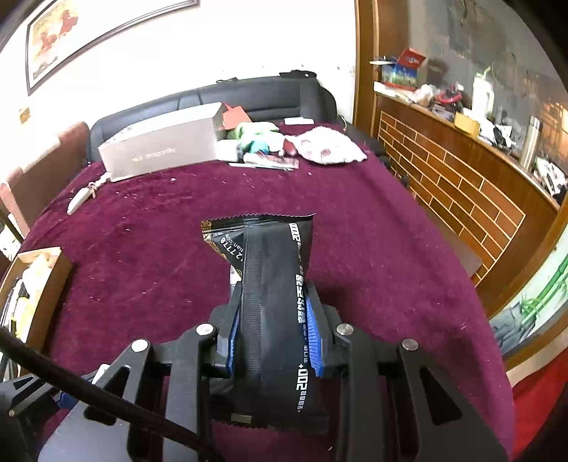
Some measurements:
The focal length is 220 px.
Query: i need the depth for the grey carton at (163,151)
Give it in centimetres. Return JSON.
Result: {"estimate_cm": 40.0}
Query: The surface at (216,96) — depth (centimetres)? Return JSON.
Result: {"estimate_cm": 119.3}
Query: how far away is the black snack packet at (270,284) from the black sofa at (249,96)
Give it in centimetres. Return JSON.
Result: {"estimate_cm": 146.0}
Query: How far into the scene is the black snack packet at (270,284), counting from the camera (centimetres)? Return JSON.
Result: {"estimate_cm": 10.4}
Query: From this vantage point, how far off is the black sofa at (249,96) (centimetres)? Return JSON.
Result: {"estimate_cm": 122.4}
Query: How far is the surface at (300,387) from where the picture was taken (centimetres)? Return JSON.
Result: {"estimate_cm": 7.4}
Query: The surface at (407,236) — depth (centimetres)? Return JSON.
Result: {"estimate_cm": 25.5}
